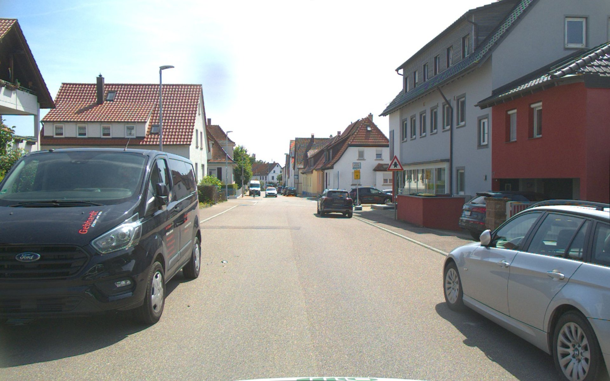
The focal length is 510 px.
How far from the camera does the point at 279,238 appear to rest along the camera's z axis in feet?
51.4

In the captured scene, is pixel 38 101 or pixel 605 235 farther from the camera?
pixel 38 101

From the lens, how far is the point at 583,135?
15.2m

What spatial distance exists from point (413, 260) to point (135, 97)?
36364 millimetres

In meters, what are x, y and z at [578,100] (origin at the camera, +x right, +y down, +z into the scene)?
(8.08, -2.50, 15.47)

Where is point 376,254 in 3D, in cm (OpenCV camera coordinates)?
(162, 155, 1242)

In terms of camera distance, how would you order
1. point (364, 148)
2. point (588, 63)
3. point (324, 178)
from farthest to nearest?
1. point (324, 178)
2. point (364, 148)
3. point (588, 63)

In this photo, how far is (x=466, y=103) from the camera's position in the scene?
23.8m

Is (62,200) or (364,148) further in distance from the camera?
(364,148)

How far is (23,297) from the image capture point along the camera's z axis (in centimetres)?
474

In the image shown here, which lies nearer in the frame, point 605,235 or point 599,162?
point 605,235

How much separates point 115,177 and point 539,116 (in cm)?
1522

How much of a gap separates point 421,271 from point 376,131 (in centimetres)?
5168

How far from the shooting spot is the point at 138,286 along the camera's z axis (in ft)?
17.4

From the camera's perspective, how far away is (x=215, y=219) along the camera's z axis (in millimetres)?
24954

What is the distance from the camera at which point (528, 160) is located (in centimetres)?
1830

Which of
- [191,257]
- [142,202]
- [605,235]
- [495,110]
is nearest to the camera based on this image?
[605,235]

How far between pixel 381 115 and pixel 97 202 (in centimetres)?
3286

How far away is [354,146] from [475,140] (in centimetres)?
3702

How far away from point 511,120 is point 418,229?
5444 mm

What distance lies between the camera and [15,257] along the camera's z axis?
481 centimetres

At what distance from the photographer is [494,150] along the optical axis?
68.9ft

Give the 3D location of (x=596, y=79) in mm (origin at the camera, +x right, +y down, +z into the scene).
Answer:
(8380, -3011, 15014)
